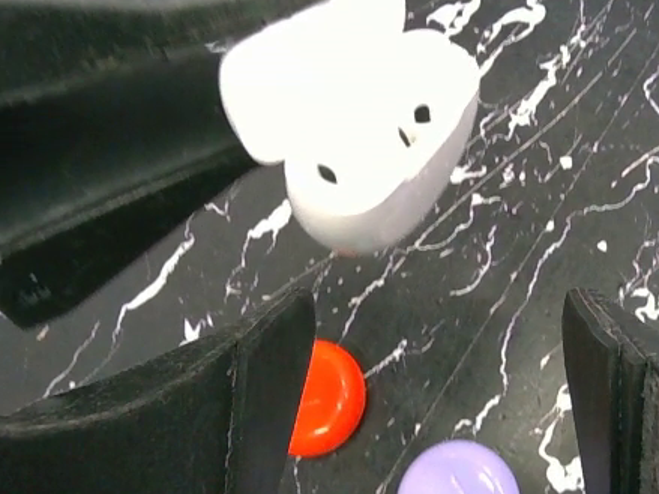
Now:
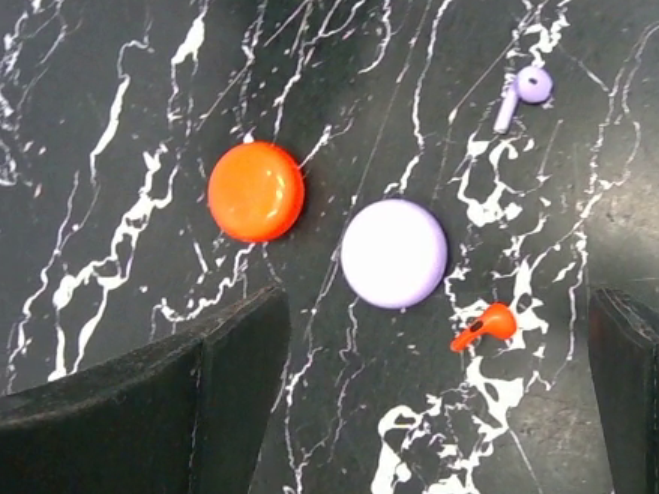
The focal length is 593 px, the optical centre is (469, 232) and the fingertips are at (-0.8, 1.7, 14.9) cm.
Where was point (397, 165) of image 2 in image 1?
[474, 401]
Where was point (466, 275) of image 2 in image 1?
out of view
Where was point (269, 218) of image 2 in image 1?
[321, 432]
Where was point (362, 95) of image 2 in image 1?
[449, 317]
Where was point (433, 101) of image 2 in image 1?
[525, 341]
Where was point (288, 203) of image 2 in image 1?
[345, 418]
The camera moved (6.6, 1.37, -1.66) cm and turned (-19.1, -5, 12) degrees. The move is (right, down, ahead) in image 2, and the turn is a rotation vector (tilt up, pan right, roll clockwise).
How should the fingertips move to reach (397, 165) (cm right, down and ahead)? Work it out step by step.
Match in image 1: (474, 401)
Lens distortion: small
Corrected for the turn = (474, 401) rotated by (19.1, 5, -12) degrees = (539, 191)
Disparity in x = 539 − 397 = 142 px
Pixels from centre = 539 − 469 = 70 px
Depth = (focal length × move right − pixels from centre × move ahead) / disparity = (593 × 6.6 − 70 × (-1.66)) / 142 = (3913.8 − (-116.2)) / 142 = 4030 / 142 = 28.4 cm
Right of the camera = (x − centre x) × depth / focal length = (397 − 469) × 28.4 / 593 = -3.4 cm
Down from the camera = (y − centre y) × depth / focal length = (165 − 232) × 28.4 / 593 = -3.2 cm
From the fingertips = (right, down, depth) − fingertips = (-3.4, -3.2, 28.4) − (-0.8, 1.7, 14.9) = (-2.6, -4.9, 13.5) cm
Between the fingers? no
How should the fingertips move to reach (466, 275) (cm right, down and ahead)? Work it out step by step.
Match in image 1: out of view, so can't triangulate
Estimated depth ≈ 27.3 cm
Right of the camera = (x − centre x) × depth / focal length = (466 − 469) × 27.3 / 593 = -0.1 cm
Down from the camera = (y − centre y) × depth / focal length = (275 − 232) × 27.3 / 593 = 2.0 cm
From the fingertips = (right, down, depth) − fingertips = (-0.1, 2.0, 27.3) − (-0.8, 1.7, 14.9) = (0.7, 0.3, 12.4) cm
Between the fingers? no
